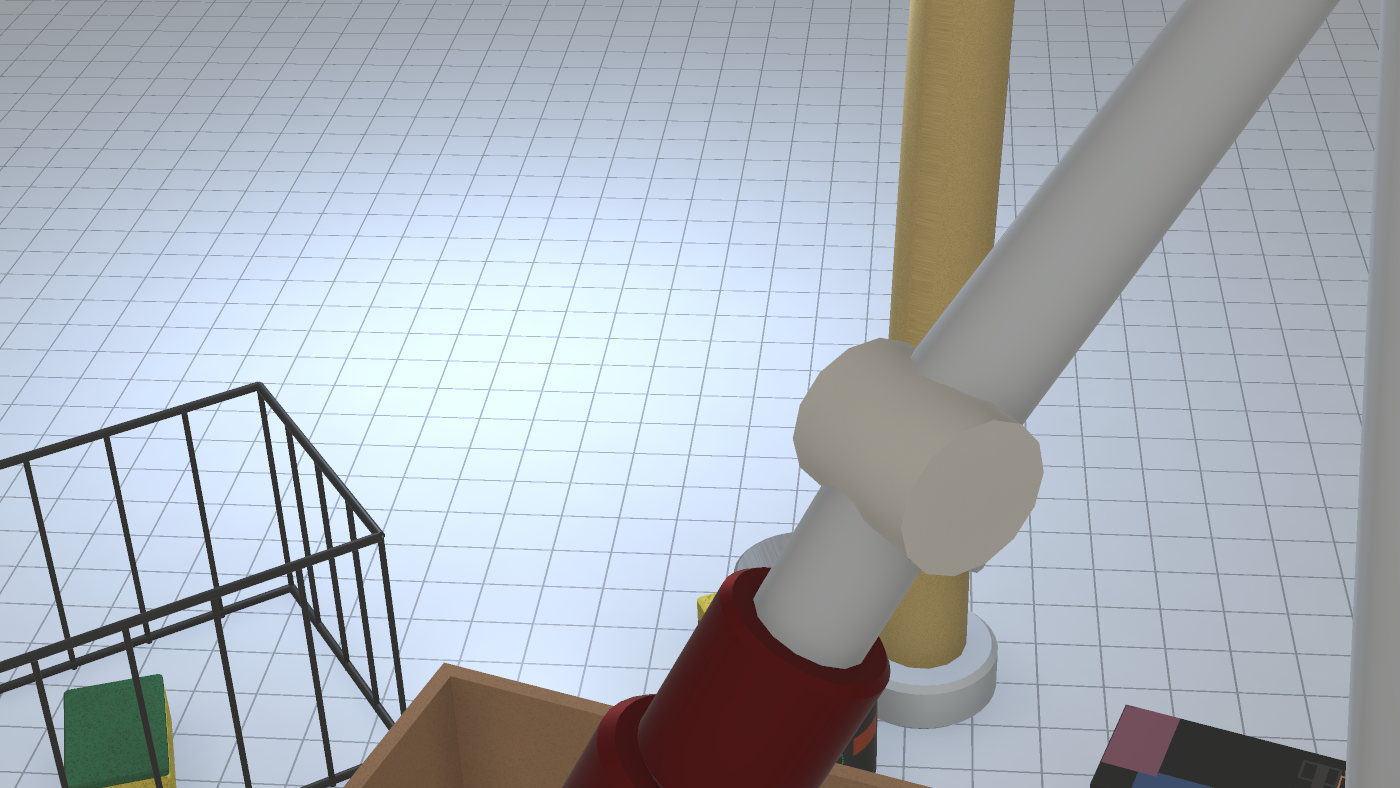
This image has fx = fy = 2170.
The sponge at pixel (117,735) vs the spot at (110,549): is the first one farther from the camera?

nope

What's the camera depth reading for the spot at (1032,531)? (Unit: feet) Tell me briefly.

Roughly 5.0 feet from the viewpoint.

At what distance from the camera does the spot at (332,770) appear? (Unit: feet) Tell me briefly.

4.3 feet or so.

